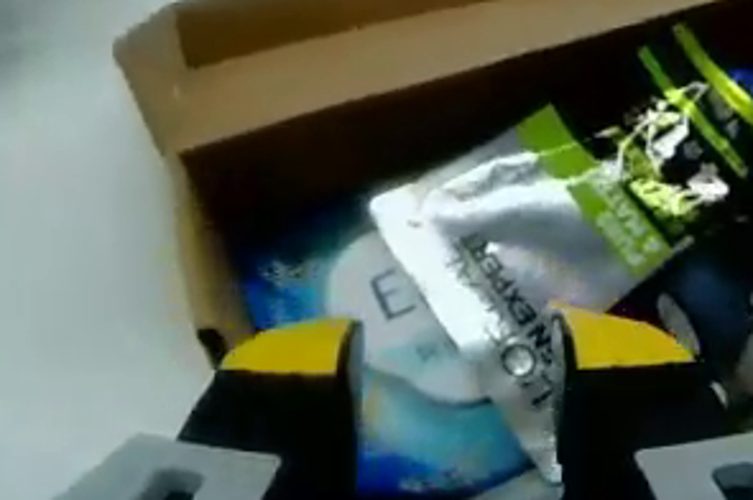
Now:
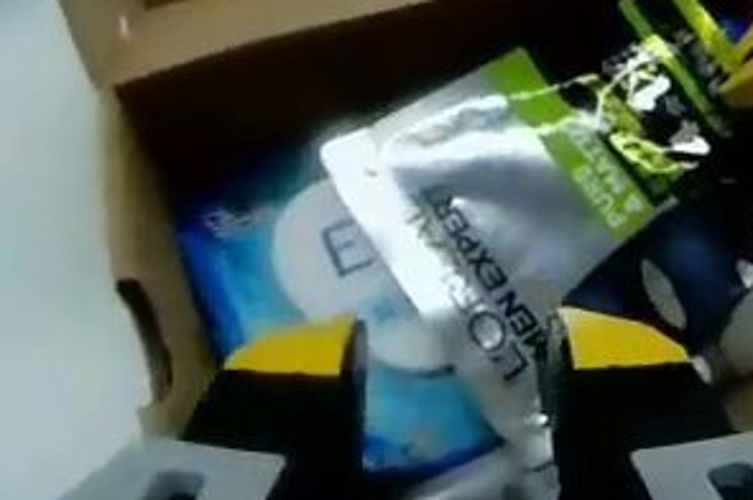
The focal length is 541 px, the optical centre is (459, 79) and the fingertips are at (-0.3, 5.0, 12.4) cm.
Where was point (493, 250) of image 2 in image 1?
[524, 289]
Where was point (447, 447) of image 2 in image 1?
[487, 470]
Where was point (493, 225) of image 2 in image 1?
[525, 267]
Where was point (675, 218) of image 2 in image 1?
[691, 255]
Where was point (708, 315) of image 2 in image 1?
[722, 343]
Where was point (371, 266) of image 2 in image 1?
[416, 310]
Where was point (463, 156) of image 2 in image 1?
[496, 208]
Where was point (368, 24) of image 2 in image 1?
[410, 88]
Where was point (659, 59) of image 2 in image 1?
[678, 108]
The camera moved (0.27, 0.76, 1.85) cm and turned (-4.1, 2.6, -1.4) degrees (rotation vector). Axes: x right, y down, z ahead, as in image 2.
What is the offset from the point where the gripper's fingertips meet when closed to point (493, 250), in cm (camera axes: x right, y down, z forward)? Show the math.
In image 1: (524, 289)
Lens distortion: small
With the camera's turn undone = (524, 289) rotated by (4.1, -2.6, 1.4) degrees = (493, 246)
Shift in y = 246 − 250 = -4 px, too small to triangulate
Depth by eye ≈ 15.7 cm
Right of the camera ≈ 1.0 cm
Down from the camera ≈ 5.2 cm
Offset = (right, down, depth) − fingertips = (1.0, 5.2, 15.7) − (-0.3, 5.0, 12.4) = (1.3, 0.2, 3.3) cm
Between the fingers? no
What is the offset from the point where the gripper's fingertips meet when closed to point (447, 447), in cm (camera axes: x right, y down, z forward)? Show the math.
In image 1: (487, 470)
Lens distortion: too large to triangulate
Depth by eye ≈ 12.9 cm
Right of the camera ≈ -0.3 cm
Down from the camera ≈ 10.6 cm
Offset = (right, down, depth) − fingertips = (-0.3, 10.6, 12.9) − (-0.3, 5.0, 12.4) = (0.0, 5.6, 0.5) cm
Between the fingers? no
